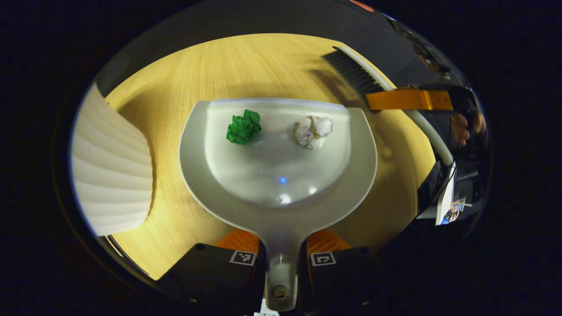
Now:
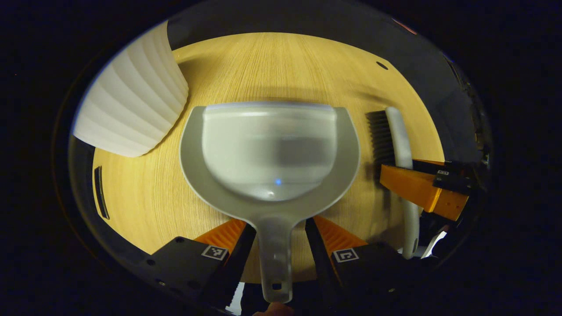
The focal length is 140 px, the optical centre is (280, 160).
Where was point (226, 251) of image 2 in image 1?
on the gripper
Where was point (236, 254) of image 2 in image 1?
on the gripper
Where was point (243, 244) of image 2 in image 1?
on the gripper
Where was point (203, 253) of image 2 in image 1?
on the gripper
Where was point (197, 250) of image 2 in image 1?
on the gripper
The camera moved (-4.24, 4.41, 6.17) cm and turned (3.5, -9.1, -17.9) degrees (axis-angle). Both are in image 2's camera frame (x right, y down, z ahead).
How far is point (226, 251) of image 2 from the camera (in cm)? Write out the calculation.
Match in image 1: it moves with the camera, so can't triangulate
Depth by eye ≈ 6.9 cm
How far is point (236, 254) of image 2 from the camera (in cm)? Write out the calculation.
Match in image 1: it moves with the camera, so can't triangulate
Depth by eye ≈ 7.2 cm
